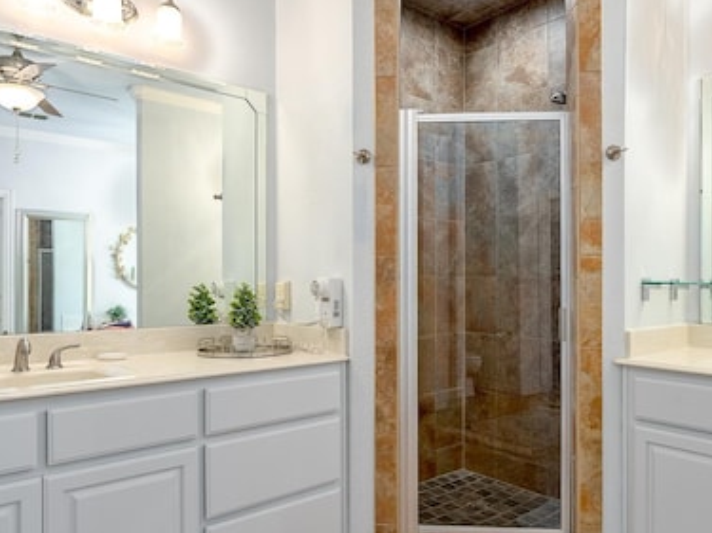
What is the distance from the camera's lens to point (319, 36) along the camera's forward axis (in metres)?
2.44

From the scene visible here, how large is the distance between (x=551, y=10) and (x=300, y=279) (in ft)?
6.87

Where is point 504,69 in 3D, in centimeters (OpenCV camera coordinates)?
(90, -119, 333)

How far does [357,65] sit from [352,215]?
60 centimetres

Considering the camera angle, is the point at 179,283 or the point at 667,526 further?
the point at 179,283

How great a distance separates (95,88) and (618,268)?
7.17 ft

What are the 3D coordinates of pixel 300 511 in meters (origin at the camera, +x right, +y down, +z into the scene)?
(-0.20, 0.92, 2.08)

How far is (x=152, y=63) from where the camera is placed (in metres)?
2.40

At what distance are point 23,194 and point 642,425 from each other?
2453 mm

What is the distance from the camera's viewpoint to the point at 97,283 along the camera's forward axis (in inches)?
88.4

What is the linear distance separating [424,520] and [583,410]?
84 centimetres

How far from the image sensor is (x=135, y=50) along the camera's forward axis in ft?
7.79

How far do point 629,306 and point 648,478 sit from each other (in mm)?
650

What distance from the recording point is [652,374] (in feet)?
6.57

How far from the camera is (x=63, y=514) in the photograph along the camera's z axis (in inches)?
63.3

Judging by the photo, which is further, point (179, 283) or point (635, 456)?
point (179, 283)

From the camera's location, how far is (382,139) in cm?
222

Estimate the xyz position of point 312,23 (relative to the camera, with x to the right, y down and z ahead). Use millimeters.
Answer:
(-190, -1077, 2486)

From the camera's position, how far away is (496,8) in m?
3.31

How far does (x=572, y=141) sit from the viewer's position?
221 cm

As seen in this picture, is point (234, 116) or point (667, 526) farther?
point (234, 116)
